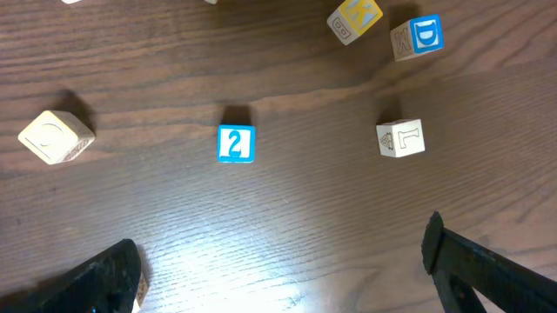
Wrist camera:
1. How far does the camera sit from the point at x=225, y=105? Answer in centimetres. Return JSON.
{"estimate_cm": 25.4}
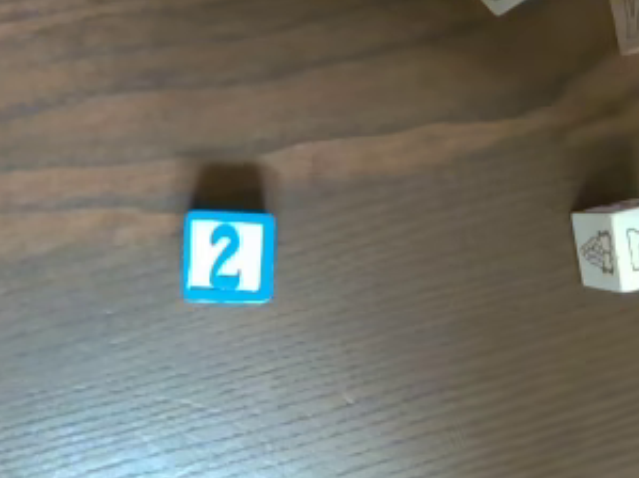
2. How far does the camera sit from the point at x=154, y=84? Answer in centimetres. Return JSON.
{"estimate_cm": 25.3}
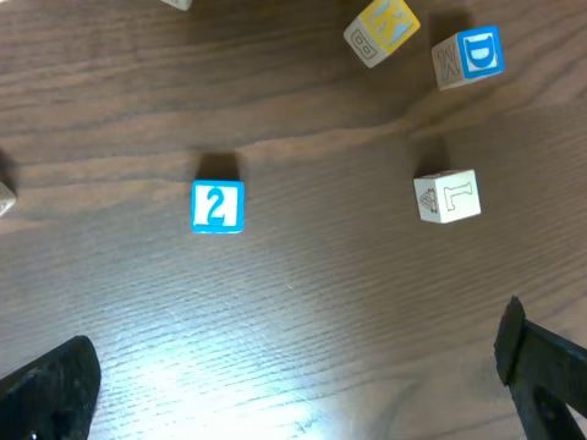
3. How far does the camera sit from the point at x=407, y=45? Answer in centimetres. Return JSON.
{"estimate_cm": 27.5}
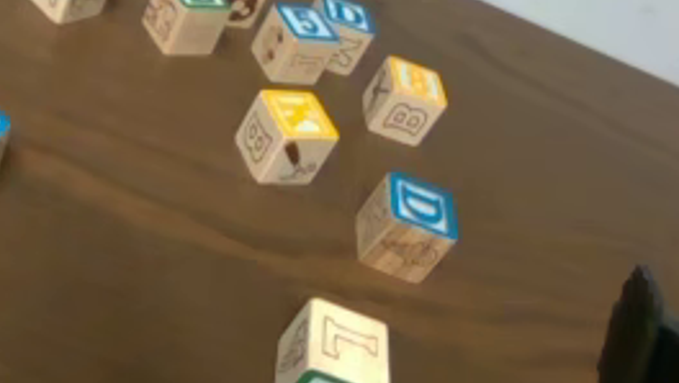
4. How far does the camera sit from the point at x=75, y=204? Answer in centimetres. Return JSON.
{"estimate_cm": 31.4}
